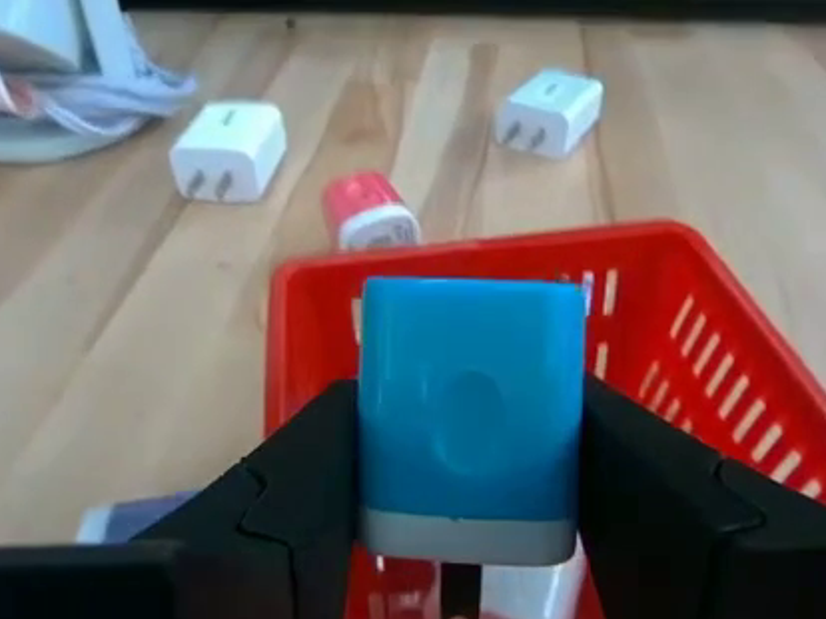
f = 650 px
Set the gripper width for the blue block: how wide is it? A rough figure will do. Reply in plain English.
My estimate is 30 mm.
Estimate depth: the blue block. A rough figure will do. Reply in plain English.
Roughly 88 mm from the viewpoint.
